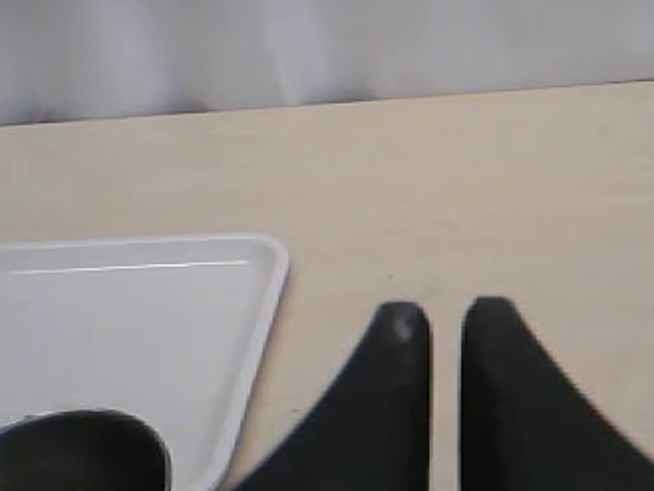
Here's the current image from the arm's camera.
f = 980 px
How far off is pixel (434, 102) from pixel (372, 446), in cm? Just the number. 56.0
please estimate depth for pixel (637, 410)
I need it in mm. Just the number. 384
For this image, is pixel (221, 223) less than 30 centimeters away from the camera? nope
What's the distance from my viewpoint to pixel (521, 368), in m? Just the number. 0.096
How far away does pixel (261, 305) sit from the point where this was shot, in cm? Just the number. 46.8
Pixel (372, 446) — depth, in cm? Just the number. 8.3
